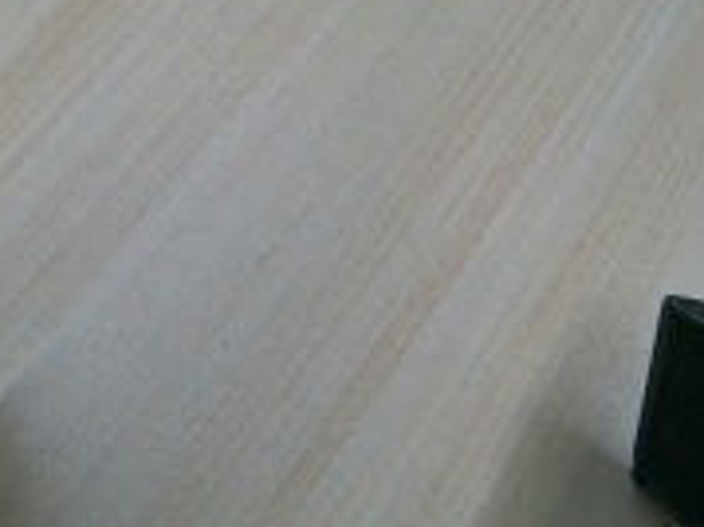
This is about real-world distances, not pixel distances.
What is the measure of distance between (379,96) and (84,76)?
0.045m

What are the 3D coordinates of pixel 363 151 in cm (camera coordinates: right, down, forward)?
(0.1, -1.6, 12.7)

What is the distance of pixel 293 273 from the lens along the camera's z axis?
116 mm

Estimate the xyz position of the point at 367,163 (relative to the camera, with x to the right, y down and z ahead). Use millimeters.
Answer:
(2, -14, 126)

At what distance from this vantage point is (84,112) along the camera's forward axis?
125 millimetres

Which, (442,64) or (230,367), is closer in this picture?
(230,367)

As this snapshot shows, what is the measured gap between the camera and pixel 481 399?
0.110m

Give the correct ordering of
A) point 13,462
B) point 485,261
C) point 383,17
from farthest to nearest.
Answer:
point 383,17 > point 485,261 > point 13,462

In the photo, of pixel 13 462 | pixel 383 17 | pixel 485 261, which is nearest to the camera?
pixel 13 462

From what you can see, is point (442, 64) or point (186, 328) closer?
point (186, 328)

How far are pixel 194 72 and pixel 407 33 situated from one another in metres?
0.035

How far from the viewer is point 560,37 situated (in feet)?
0.469

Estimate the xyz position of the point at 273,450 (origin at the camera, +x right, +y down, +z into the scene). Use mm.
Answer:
(-10, 23, 103)

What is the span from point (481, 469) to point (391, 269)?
0.095 feet

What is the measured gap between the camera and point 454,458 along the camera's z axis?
106 mm

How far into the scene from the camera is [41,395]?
102 mm

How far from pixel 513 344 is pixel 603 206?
0.088 feet

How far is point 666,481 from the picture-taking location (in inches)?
3.81

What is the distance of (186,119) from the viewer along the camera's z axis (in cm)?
12.6

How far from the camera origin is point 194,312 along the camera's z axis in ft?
0.364

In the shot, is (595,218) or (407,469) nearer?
(407,469)

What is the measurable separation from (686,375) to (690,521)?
1.6 cm

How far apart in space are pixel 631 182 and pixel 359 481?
0.061 m
